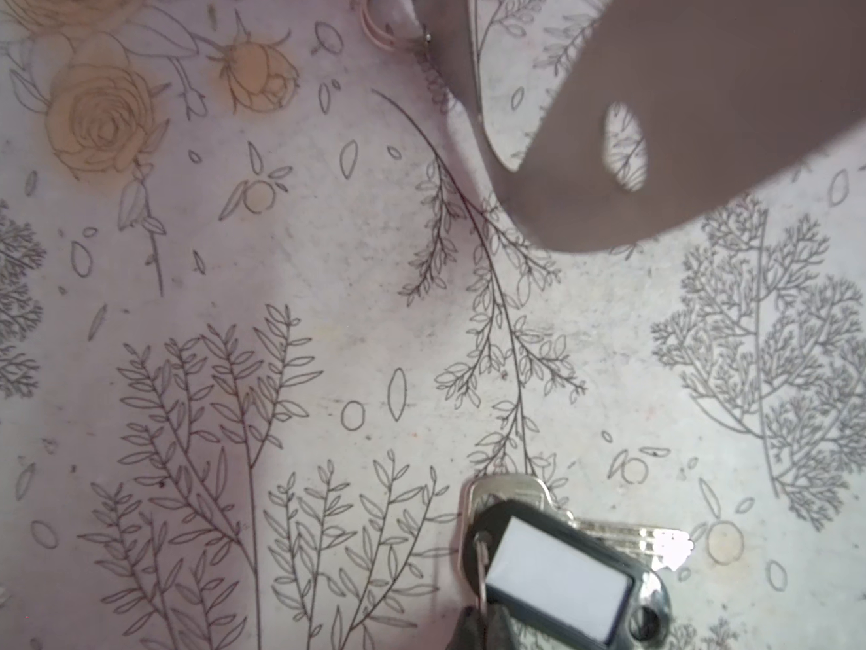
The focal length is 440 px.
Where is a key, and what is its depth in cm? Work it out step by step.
Location: (659, 546)
Edge pixels: (469, 487), (690, 552)
Apparent span = sqrt((690 - 469)**2 + (552 - 487)**2) = 230 px
Real span ~ 5.4 cm
Distance from the camera = focal length * real span / apparent span = 440 * 5.4 / 230 = 10.3 cm
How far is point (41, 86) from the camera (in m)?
0.110
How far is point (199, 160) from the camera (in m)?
0.109
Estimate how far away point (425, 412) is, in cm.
10.4
